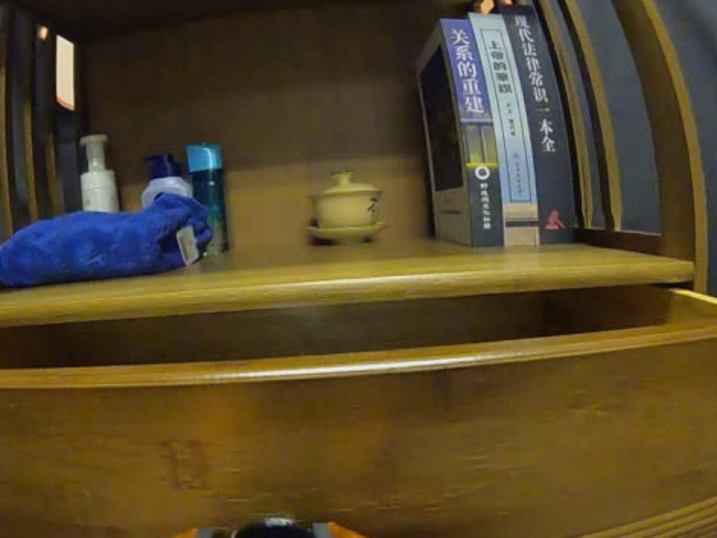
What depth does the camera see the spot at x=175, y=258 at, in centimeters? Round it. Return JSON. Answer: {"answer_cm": 41}
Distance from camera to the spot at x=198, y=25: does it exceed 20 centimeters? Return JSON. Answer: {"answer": true}
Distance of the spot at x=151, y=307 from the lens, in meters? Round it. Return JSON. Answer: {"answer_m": 0.25}
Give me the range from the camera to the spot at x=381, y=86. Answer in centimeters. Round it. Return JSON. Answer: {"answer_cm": 60}
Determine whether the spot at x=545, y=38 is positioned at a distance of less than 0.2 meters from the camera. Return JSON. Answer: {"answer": false}
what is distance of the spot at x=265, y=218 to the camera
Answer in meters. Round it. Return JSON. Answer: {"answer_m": 0.60}
